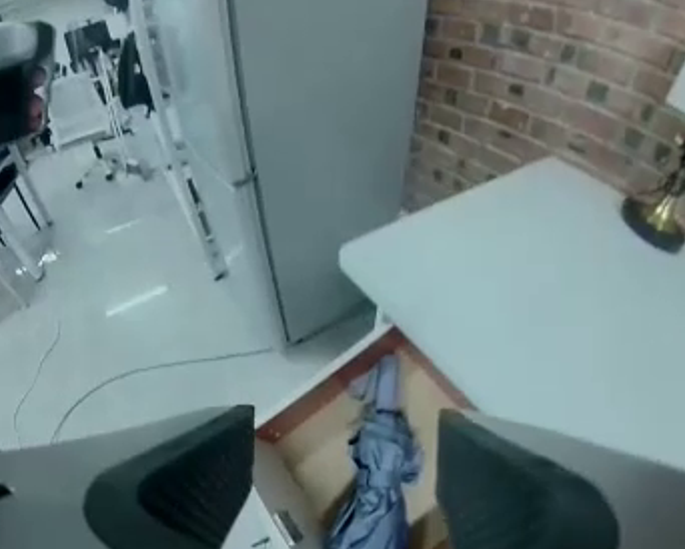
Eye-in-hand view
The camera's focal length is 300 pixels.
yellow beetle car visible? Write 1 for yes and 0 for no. 0
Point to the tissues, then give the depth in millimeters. no tissues in view
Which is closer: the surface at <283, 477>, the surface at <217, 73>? surface at <283, 477>
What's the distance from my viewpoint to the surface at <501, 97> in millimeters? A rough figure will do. 618
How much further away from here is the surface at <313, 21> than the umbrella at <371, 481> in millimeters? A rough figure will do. 107
